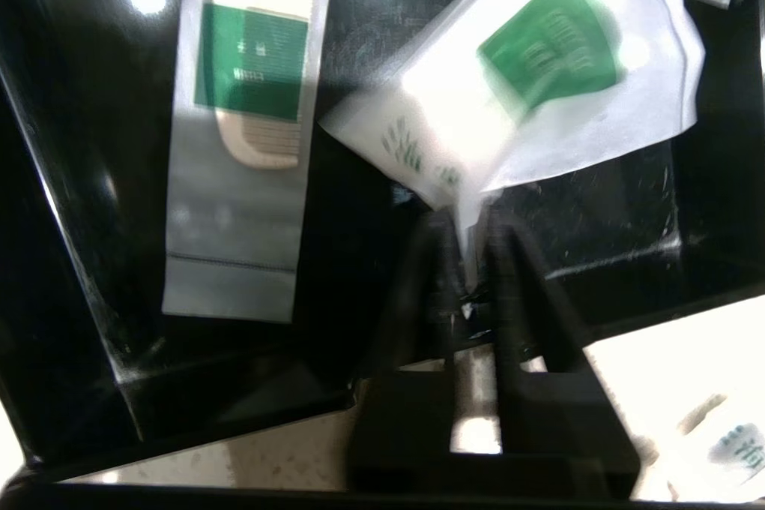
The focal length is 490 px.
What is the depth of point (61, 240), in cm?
14.3
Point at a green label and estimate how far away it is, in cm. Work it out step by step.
Location: (250, 40)
Opposite edges: (198, 53), (302, 71)
Size in the image = sqrt((302 - 198)^2 + (71 - 53)^2) = 106 px
Actual size: about 2.9 cm
Depth = focal length * actual size / size in the image = 490 * 2.9 / 106 = 13.4 cm
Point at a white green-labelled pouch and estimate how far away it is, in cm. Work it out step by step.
Location: (543, 83)
Opposite edges: (358, 152), (683, 7)
Size in the image = sqrt((683 - 358)^2 + (152 - 7)^2) = 356 px
Actual size: about 8.6 cm
Depth = focal length * actual size / size in the image = 490 * 8.6 / 356 = 11.8 cm
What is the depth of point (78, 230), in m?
0.146
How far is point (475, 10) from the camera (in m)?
0.115
